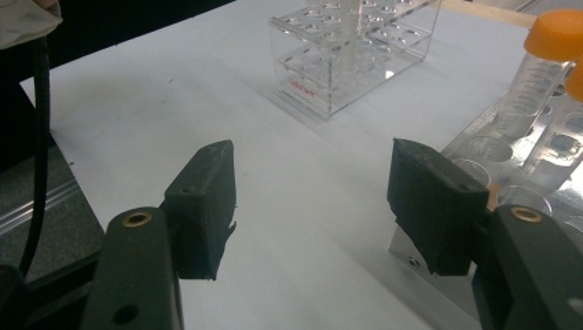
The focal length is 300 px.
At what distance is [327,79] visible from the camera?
25.0 cm

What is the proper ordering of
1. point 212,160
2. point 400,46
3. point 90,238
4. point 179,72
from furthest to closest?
point 90,238 → point 179,72 → point 400,46 → point 212,160

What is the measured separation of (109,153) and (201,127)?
8.7 cm

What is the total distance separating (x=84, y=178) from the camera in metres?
0.26

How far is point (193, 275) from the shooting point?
79 millimetres

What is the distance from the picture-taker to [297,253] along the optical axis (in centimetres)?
19.4

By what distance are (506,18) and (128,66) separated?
1.731 ft

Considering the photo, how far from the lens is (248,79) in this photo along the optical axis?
0.34 metres

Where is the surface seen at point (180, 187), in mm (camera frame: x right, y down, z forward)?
(-28, 6, 76)

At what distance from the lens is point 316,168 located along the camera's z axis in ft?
0.79

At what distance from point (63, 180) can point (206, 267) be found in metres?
1.43

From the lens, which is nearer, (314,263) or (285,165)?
(314,263)

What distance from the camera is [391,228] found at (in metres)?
0.20

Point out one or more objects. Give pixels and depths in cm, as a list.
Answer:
- metal rack (481, 147): 14.6 cm

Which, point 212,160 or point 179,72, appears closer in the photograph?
point 212,160

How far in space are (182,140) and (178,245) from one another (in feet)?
0.73

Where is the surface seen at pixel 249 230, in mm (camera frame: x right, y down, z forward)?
(-29, 45, 209)

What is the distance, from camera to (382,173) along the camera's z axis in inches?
9.18
